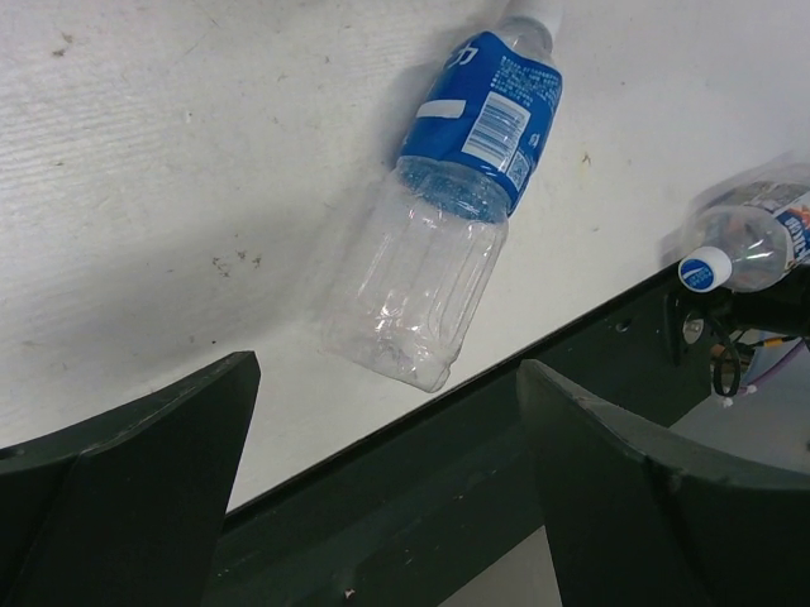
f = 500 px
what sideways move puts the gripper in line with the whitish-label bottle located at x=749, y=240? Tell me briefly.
258 mm right or so.

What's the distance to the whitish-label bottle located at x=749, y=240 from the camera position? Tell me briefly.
I'd say 363 mm.

